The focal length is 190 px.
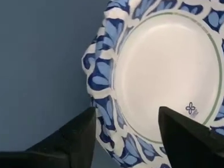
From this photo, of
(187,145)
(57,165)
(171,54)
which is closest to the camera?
(57,165)

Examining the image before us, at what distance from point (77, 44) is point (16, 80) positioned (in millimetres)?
58

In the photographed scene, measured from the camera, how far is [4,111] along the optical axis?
146mm

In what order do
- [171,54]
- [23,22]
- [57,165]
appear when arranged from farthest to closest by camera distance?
[171,54] > [23,22] > [57,165]

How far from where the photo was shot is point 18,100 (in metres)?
0.149

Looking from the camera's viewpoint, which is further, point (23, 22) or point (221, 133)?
point (221, 133)

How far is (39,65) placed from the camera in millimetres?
153

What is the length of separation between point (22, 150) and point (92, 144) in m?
0.094

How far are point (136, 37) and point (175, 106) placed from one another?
0.080 m

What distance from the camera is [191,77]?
0.189 meters

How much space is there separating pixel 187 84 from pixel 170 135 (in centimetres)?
11.4

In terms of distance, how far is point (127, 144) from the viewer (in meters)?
0.128

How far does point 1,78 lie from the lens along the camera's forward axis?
0.472ft

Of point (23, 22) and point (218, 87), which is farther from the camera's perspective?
point (218, 87)

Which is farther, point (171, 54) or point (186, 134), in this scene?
point (171, 54)

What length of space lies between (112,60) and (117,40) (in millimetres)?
15

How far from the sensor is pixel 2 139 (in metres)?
0.147

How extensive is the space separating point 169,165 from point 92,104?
82mm

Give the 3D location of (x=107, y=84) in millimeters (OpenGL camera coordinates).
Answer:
(-3, 0, -121)

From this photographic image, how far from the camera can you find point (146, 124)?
6.76 inches

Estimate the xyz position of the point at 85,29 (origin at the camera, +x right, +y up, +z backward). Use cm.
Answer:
(-2.4, 4.9, -16.3)

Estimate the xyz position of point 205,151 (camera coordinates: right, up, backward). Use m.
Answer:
(0.032, -0.023, -0.062)

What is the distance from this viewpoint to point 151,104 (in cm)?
17.5
